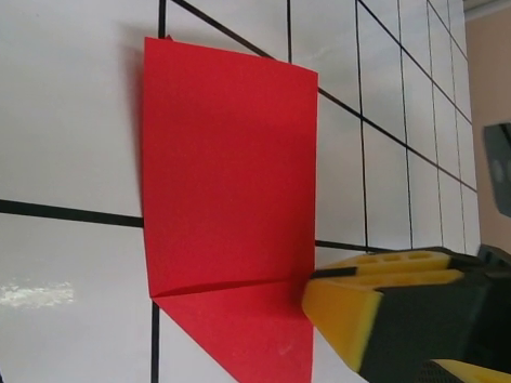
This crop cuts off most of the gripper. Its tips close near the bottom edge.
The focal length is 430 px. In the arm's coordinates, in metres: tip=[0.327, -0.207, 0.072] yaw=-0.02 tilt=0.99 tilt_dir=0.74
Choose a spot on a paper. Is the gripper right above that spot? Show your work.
Paper: at (226, 199)
Where the gripper would land: (61, 351)
Offset right in the image ≈ 0.070 m
Offset up in the image ≈ 0.058 m
Image right, in the arm's axes = (cos(yaw), sin(yaw)) = (cos(-0.02), sin(-0.02)) = (1.000, -0.020)
Image up, in the arm's axes = (-sin(yaw), cos(yaw)) = (0.020, 1.000)
Move = offset right × image right + offset up × image up = 0.070 × (1.000, -0.020) + 0.058 × (0.020, 1.000) = (0.071, 0.057) m
Target = tip + move = (0.327, -0.207) + (0.071, 0.057) = (0.398, -0.150) m
Length of the move = √(0.071² + 0.057²) = 0.091 m
Lined up (within 0.02 m)? 0.091 ≥ 0.02, so no
